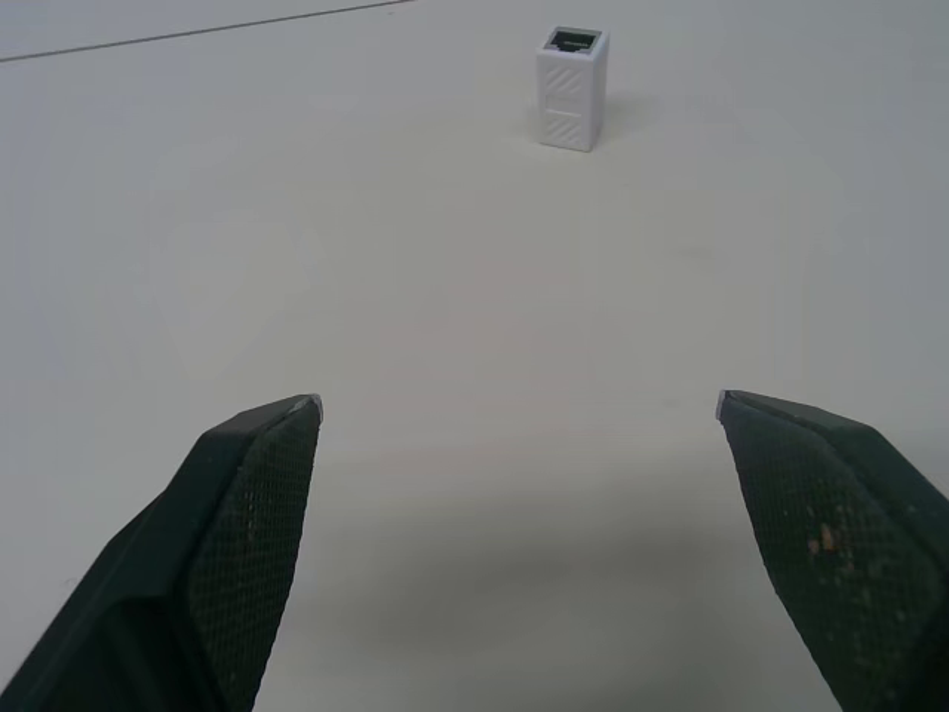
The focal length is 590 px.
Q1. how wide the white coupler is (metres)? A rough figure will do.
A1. roughly 0.02 metres

